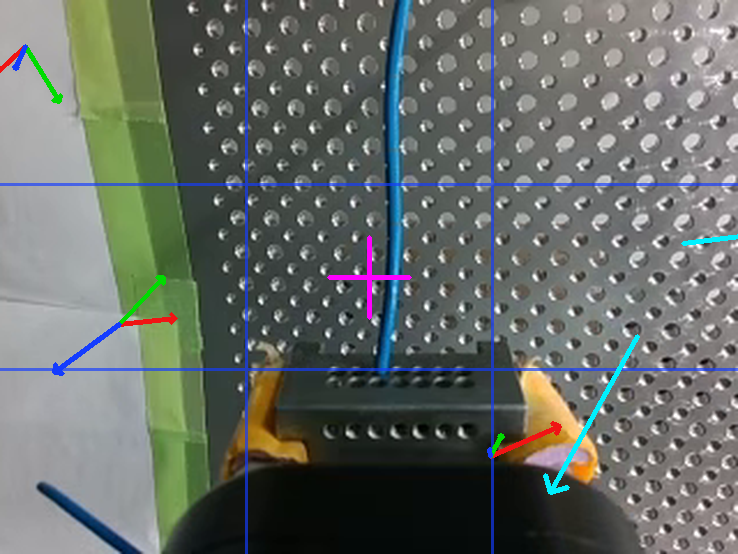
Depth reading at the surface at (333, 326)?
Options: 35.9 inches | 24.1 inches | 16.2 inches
16.2 inches
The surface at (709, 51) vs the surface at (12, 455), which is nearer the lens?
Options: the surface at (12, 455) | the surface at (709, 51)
the surface at (709, 51)
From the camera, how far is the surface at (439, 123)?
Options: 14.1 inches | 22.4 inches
14.1 inches
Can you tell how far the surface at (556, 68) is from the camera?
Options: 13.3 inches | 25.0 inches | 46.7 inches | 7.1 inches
13.3 inches
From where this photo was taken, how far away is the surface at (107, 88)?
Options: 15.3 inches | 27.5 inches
15.3 inches
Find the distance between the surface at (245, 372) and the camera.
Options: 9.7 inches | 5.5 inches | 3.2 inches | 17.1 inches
17.1 inches
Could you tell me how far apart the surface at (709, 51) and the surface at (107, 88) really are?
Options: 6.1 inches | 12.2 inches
12.2 inches
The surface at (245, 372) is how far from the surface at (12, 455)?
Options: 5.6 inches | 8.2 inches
8.2 inches
